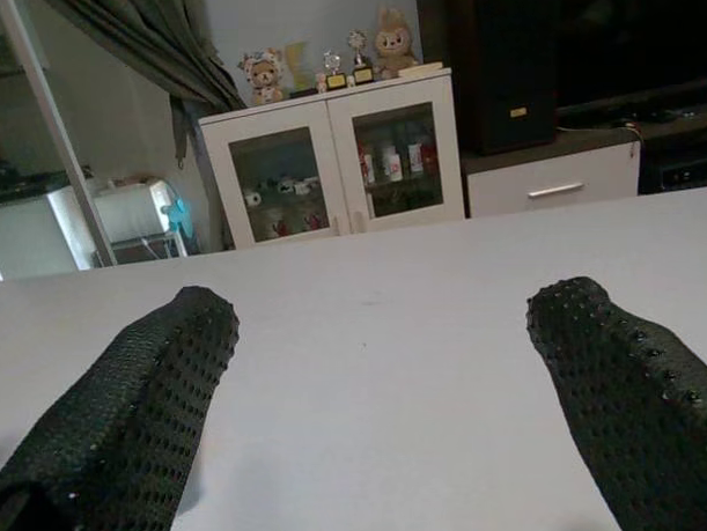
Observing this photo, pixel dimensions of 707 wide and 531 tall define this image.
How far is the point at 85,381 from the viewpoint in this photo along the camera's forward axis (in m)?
0.07

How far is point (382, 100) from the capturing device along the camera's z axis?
1.15 metres

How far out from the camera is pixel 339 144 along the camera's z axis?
3.892 feet

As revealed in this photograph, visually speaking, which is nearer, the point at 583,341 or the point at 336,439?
the point at 583,341

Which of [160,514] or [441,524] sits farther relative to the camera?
[441,524]

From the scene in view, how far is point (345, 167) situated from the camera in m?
1.21

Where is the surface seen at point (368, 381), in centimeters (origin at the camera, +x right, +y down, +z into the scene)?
(1.0, 7.4, 29.7)

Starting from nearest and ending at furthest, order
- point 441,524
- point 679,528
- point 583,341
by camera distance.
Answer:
1. point 679,528
2. point 583,341
3. point 441,524

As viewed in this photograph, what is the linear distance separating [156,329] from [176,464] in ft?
0.07

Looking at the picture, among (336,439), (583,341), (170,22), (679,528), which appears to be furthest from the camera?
(170,22)

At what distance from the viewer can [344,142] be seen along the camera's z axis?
46.66 inches

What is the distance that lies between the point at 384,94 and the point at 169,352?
115.9 centimetres

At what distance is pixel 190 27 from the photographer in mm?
1275

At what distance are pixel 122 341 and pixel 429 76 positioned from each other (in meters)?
1.17

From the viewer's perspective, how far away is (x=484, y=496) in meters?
0.20

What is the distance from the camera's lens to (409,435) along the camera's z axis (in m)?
0.24

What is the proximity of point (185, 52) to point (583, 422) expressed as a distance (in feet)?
4.81

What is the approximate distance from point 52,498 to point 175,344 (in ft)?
0.09

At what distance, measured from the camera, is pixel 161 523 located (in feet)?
0.23

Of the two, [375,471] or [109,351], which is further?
[375,471]

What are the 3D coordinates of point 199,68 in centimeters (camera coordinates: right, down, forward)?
(-44.3, -56.7, 132.0)

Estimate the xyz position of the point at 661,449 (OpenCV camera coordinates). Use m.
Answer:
(0.043, 0.026, 0.065)
